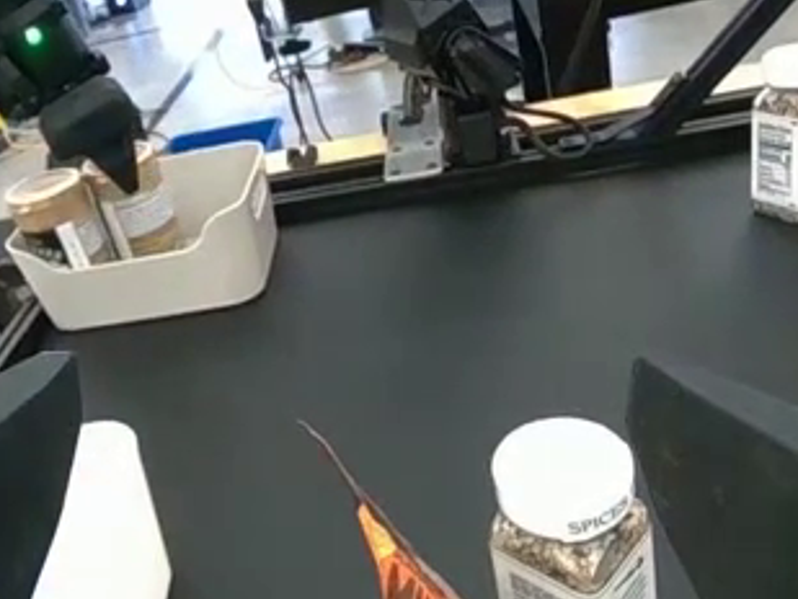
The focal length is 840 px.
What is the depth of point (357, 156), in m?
0.804
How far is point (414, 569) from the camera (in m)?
0.305
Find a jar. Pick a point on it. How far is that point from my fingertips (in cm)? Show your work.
Where the fingertips would meet: pixel (360, 402), depth ≈ 11.0 cm
Jar: pixel (572, 540), depth ≈ 26.2 cm
Ahead = object depth - fingertip depth = 26.2 - 11.0 = 15.2 cm
Right of the fingertips ≈ 8.1 cm
Down from the fingertips ≈ 7.0 cm
Straight-line distance = √(ahead² + right² + down²) = √(15.2² + 8.1² + 7.0²) = 18.6 cm
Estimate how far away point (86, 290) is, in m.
0.637
